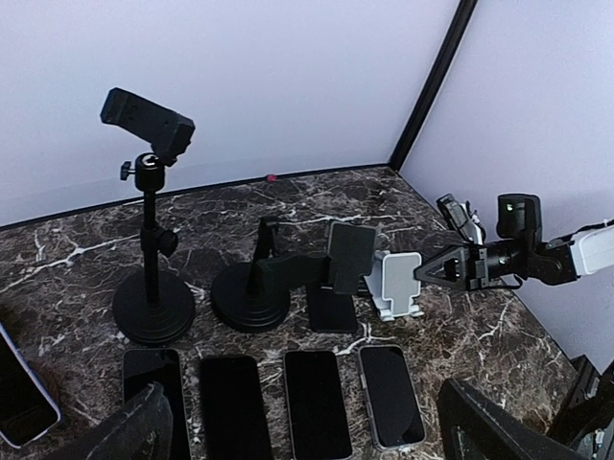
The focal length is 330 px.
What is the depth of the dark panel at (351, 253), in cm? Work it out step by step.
Real size ~ 9.0 cm
Edges: (347, 293), (354, 226)
Apparent size = sqrt((354 - 347)**2 + (293 - 226)**2) = 67 px
Depth = focal length * real size / apparent size = 330 * 9.0 / 67 = 44.3 cm
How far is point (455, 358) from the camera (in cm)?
45.5
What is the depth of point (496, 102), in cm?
62.5
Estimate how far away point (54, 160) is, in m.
0.415
